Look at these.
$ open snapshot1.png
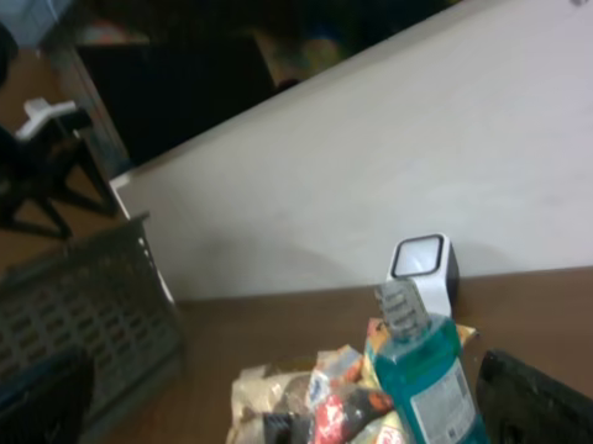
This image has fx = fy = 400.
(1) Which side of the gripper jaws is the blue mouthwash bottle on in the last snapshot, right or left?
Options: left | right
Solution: right
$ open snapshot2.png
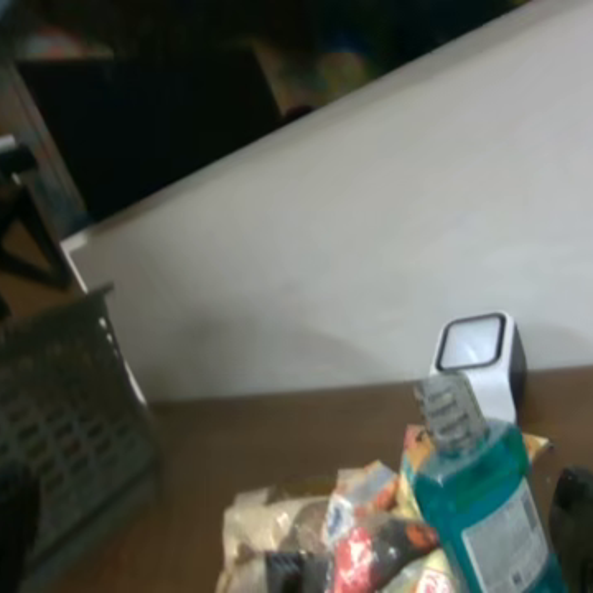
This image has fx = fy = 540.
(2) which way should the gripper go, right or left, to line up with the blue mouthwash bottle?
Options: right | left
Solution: right
